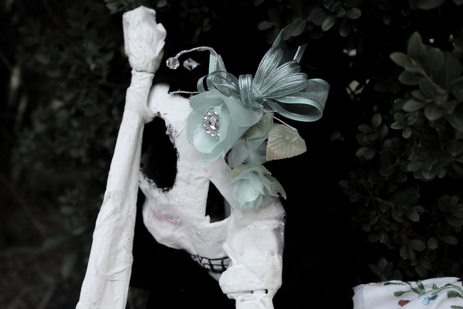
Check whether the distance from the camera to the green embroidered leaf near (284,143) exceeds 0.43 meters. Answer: Yes
